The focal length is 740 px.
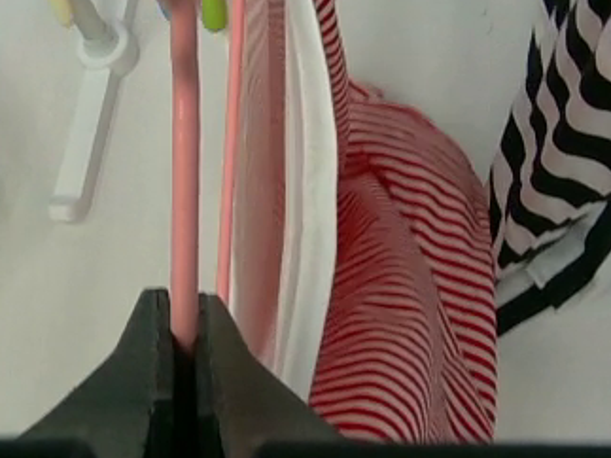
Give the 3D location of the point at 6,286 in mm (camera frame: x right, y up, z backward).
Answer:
(-273, -53, -648)

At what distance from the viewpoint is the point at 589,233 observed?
0.557 m

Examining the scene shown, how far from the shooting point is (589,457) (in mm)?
36

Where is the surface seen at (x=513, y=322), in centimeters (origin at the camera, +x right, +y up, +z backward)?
(14.8, -6.7, -56.7)

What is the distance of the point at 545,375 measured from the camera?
0.555 meters

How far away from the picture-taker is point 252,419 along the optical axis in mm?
81

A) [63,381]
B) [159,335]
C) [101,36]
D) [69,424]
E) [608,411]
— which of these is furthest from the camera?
[101,36]

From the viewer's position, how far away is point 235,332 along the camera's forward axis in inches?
4.47

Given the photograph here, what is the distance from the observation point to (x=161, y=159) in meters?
0.670

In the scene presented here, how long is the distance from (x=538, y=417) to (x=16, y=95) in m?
0.559

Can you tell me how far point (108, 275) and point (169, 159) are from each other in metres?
0.119

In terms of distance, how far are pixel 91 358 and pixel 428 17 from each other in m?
0.421

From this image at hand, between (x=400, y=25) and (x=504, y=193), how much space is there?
9.24 inches

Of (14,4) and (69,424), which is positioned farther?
(14,4)

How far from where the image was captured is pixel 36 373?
61.2 centimetres

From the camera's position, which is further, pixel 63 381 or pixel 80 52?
pixel 80 52

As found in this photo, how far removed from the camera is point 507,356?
56.4 centimetres
